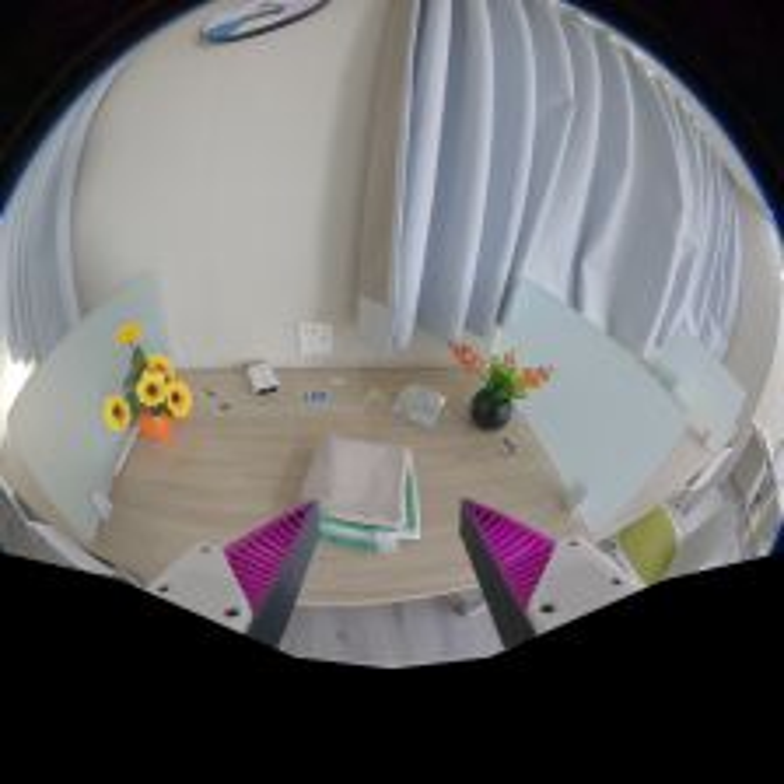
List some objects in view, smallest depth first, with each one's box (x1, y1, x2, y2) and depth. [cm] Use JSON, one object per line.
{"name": "yellow artificial sunflower", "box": [136, 371, 164, 406], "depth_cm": 44.0}
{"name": "yellow artificial sunflower", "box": [168, 382, 192, 416], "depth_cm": 49.5}
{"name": "yellow artificial sunflower", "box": [147, 354, 175, 378], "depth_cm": 50.2}
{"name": "orange vase", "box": [136, 410, 175, 441], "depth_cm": 50.6}
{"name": "folded towel", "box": [301, 434, 410, 528], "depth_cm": 53.4}
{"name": "black vase", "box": [472, 388, 511, 430], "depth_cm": 68.7}
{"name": "white small box", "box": [248, 360, 280, 396], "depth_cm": 73.1}
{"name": "white wall socket", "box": [298, 322, 332, 354], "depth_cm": 78.6}

